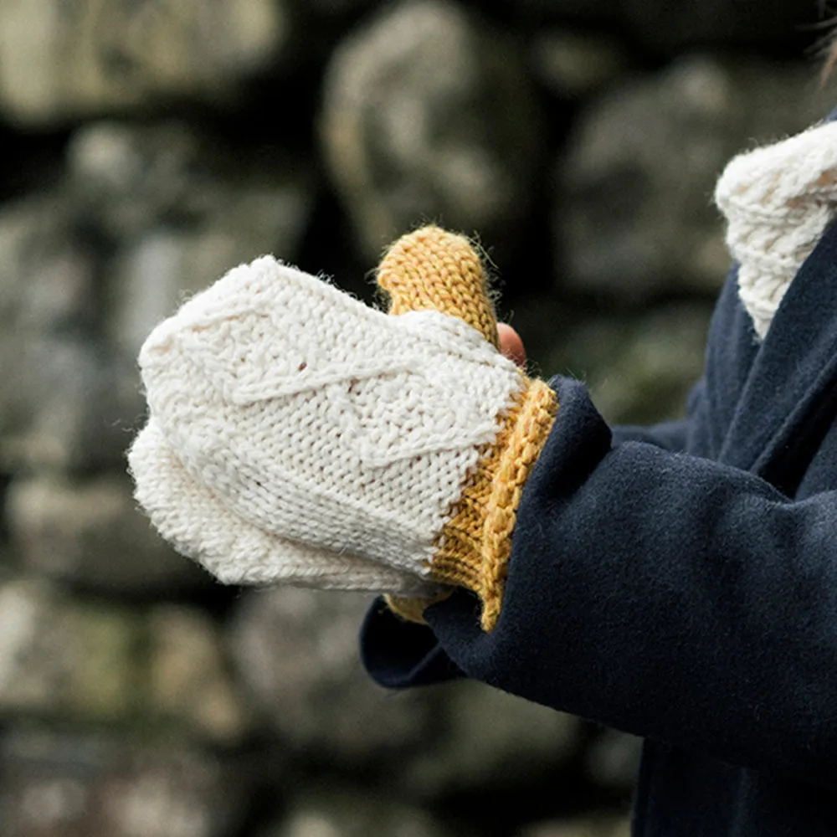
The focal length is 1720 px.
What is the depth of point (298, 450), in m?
0.865
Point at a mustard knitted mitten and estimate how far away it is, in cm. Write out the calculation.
Location: (343, 428)
Endpoints: (149, 418), (544, 439)
Size in the image = √((544 - 149)² + (439 - 418)²) = 396 px
True size ≈ 20.0 cm
Depth = focal length · true size / size in the image = 1720 · 20.0 / 396 = 86.9 cm
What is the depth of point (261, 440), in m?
0.863
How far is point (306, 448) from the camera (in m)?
0.866
